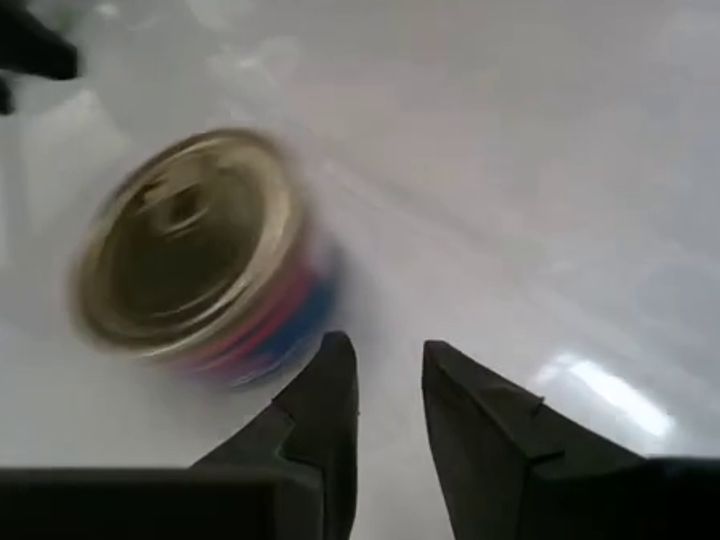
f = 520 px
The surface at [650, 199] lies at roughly 15.4 cm from the camera.
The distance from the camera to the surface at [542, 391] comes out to 13.9 cm.
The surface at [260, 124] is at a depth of 24.8 cm.
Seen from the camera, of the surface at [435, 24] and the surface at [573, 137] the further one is the surface at [435, 24].
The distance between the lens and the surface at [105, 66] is 35.3 cm.
